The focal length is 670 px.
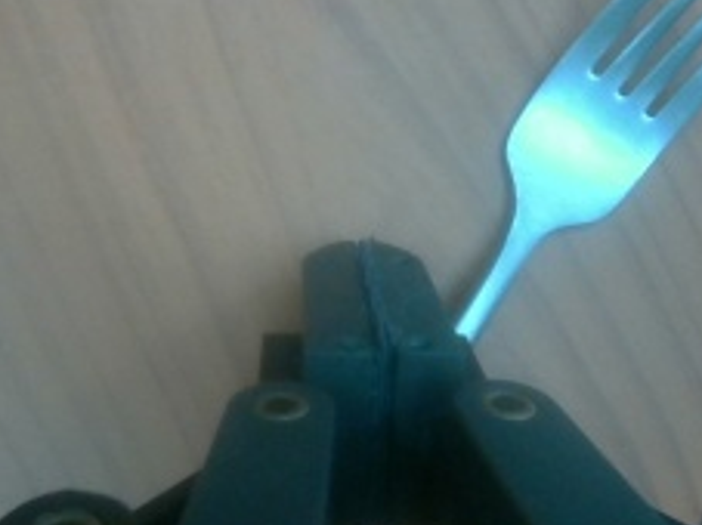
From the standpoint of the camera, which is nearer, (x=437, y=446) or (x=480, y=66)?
(x=437, y=446)

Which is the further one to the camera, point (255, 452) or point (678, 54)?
point (678, 54)

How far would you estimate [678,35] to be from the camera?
0.125 m

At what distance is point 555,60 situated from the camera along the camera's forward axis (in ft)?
0.401

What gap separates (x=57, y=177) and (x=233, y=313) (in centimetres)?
3.7

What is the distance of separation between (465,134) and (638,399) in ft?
0.184

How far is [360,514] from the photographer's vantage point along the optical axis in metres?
0.079

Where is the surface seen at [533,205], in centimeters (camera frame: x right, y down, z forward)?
(3.2, -1.0, 12.1)

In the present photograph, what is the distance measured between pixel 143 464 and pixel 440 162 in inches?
2.85

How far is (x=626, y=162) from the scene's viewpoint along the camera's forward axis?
0.124 m

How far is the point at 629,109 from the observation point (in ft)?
0.406

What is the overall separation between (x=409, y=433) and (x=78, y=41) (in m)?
0.083

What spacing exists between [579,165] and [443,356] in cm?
6.2

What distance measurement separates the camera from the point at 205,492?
0.057 m

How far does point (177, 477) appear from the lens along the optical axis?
11.2 cm

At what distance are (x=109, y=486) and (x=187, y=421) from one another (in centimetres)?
1.7

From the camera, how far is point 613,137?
0.404 feet

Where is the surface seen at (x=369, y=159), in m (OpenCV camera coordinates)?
(0.003, -0.018, 0.116)

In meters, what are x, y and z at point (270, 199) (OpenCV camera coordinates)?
(-0.014, -0.011, 0.114)

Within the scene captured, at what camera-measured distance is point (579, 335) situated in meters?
0.122
